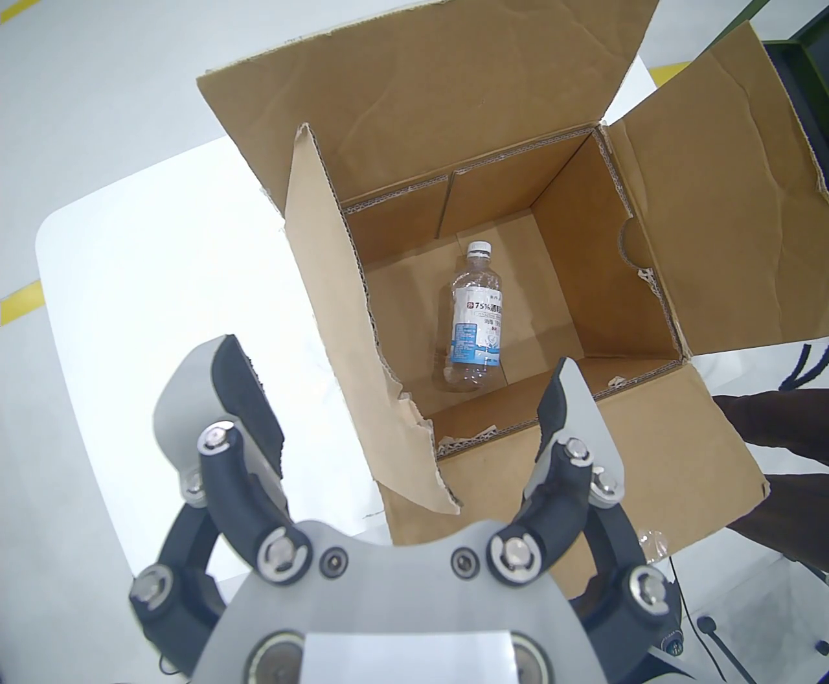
width of the bottle in scene	5.5 cm
width of the blue-and-white label in scene	5.5 cm
est. length of the blue-and-white label	9.0 cm
